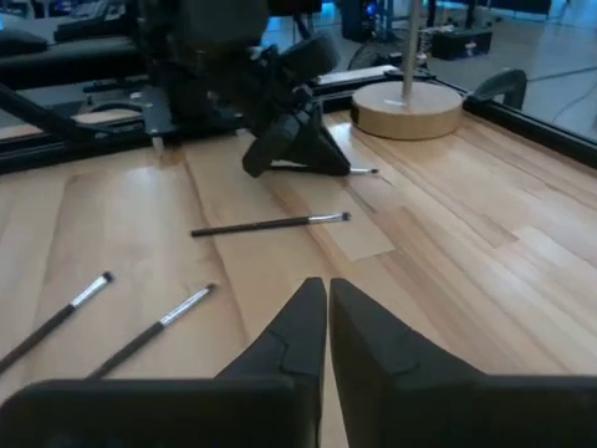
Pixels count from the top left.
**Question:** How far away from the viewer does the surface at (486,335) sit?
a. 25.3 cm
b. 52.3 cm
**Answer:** a

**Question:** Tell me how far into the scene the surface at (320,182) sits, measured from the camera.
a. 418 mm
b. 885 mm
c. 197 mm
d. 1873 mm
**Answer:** a

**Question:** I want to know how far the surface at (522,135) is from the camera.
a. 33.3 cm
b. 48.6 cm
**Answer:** b

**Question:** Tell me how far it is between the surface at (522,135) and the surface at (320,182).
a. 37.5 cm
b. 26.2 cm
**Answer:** b

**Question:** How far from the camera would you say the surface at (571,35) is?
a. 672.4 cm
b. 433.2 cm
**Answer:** b

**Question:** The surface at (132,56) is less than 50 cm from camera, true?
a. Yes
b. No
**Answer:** b

